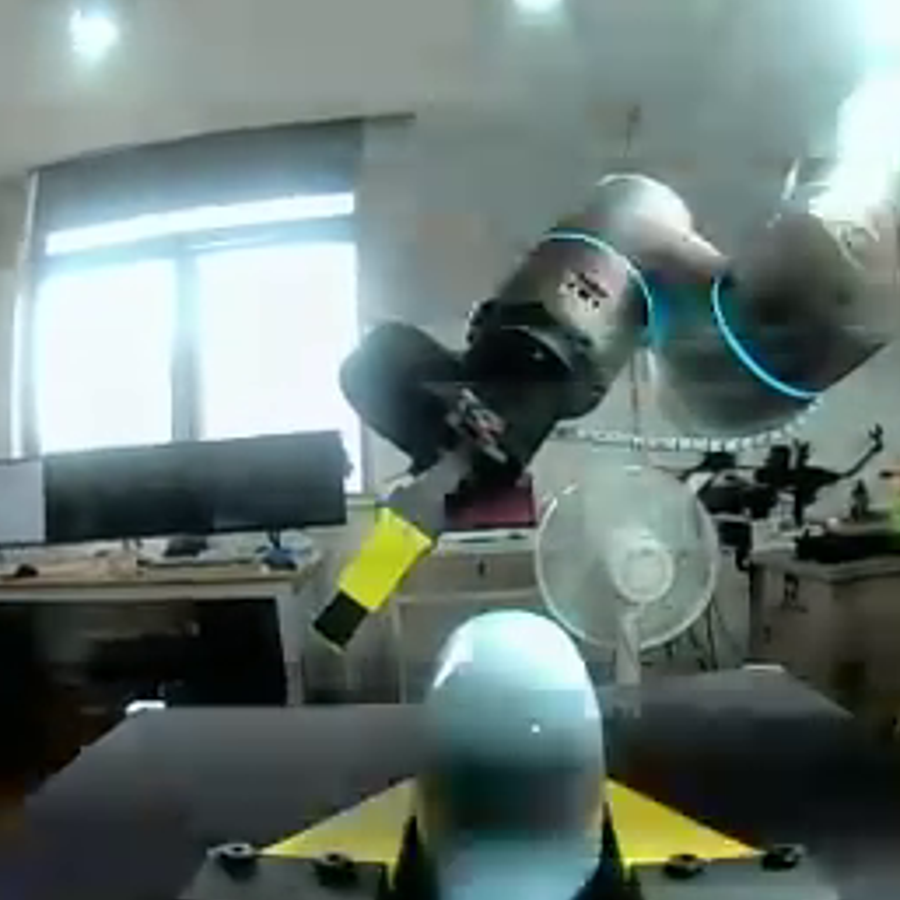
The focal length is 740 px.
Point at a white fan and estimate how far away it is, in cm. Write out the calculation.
Location: (625, 544)
Edges: (563, 495), (689, 621)
Apparent span = sqrt((689 - 563)**2 + (621 - 495)**2) = 178 px
True span ~ 30.8 cm
Depth = focal length * true span / apparent span = 740 * 30.8 / 178 = 128.0 cm
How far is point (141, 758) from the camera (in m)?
0.558
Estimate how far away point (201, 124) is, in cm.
251.4
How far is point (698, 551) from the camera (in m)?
1.227
